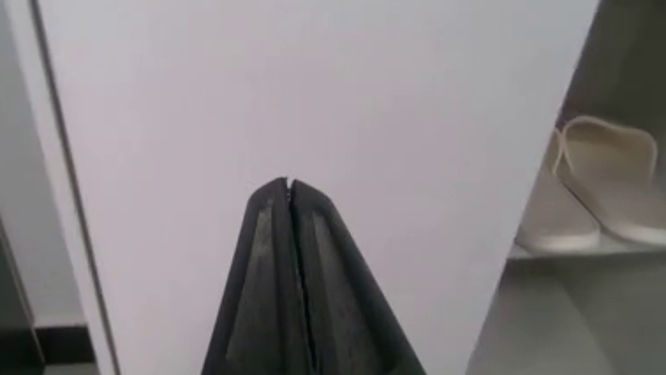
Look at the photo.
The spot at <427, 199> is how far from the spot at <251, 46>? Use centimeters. 12.4 centimetres
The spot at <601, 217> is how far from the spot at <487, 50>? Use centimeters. 25.0 centimetres
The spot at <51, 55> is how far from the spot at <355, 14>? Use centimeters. 13.0 centimetres
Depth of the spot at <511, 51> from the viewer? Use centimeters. 27.3 centimetres
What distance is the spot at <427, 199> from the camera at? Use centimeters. 31.2 centimetres
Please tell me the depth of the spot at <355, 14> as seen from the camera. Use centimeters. 25.1 centimetres
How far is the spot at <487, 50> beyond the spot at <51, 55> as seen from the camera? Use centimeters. 3.7 centimetres
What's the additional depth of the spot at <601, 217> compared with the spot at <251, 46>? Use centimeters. 21.6 centimetres
